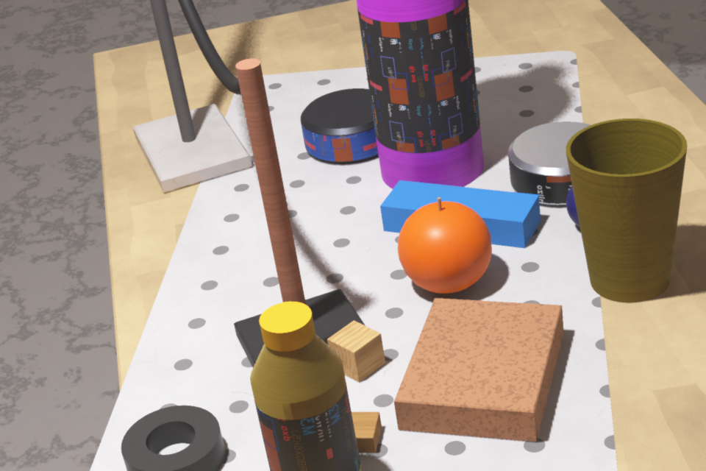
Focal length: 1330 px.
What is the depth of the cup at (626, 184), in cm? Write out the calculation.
Real size ~ 12.9 cm
Edge pixels: (626, 118), (626, 302)
Apparent size = 302 - 118 = 184 px
Depth = focal length * real size / apparent size = 1330 * 12.9 / 184 = 93.2 cm
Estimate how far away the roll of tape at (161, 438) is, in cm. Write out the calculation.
Real size ~ 6.6 cm
Edge pixels: (123, 438), (222, 438)
Apparent size = 222 - 123 = 99 px
Depth = focal length * real size / apparent size = 1330 * 6.6 / 99 = 88.7 cm
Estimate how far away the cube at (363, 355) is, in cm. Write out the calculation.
Real size ~ 3.6 cm
Edge pixels: (344, 328), (374, 370)
Apparent size = sqrt((374 - 344)**2 + (370 - 328)**2) = 52 px
Depth = focal length * real size / apparent size = 1330 * 3.6 / 52 = 92.1 cm
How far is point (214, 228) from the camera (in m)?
1.099
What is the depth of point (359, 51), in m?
1.359
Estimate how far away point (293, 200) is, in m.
1.121
